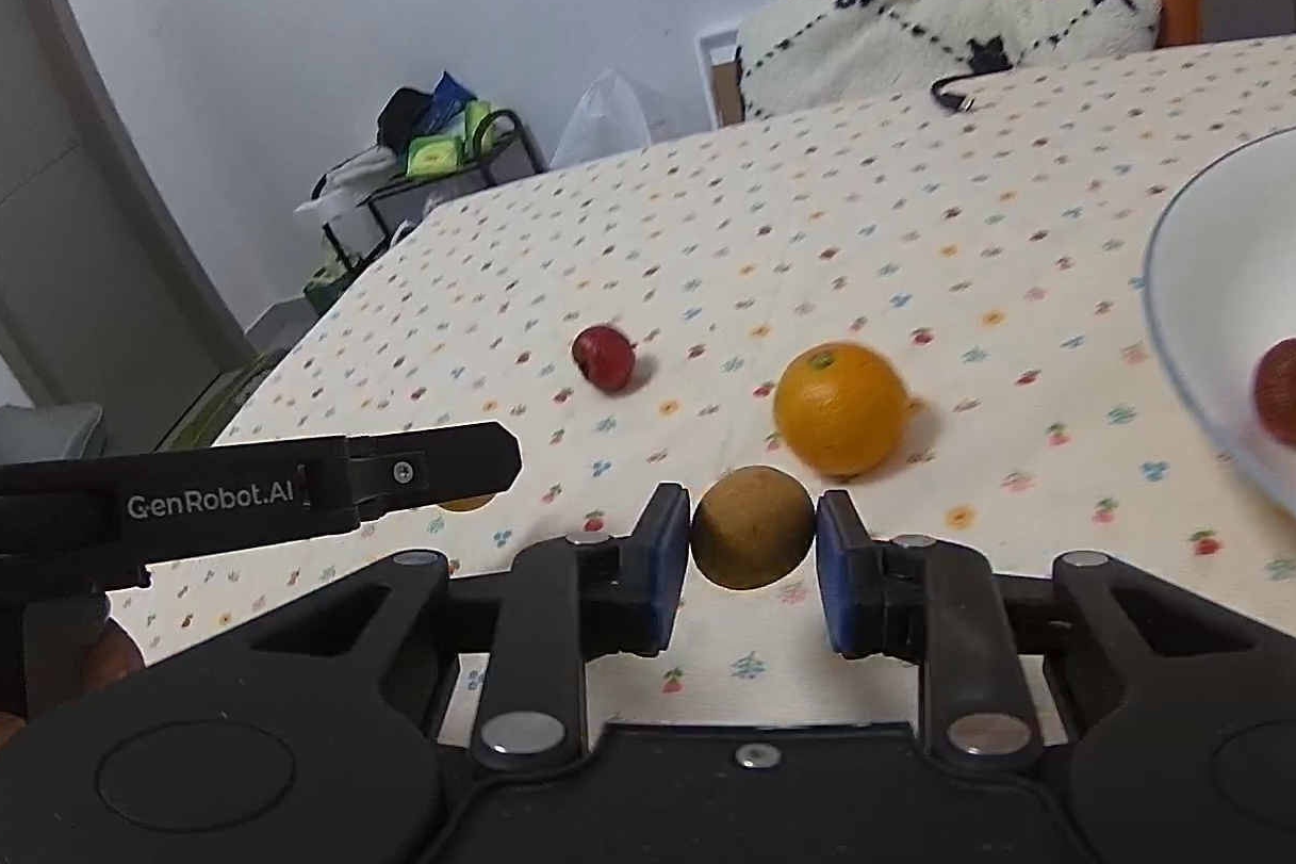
If you listed the objects in the order a Hebrew reader scans a line, which comes last, the small round brown speckled fruit near x=1295, y=373 or the small orange fruit near x=839, y=407? -> The small orange fruit
If the photo were cut along a vertical line running between the small orange fruit near x=839, y=407 and the small round brown speckled fruit near x=1295, y=373, which piece would hold the small round brown speckled fruit near x=1295, y=373, the left or right one? -> Right
Does the white round plate near x=1270, y=239 come after or before the image centre in a left-to-right scan? -> After
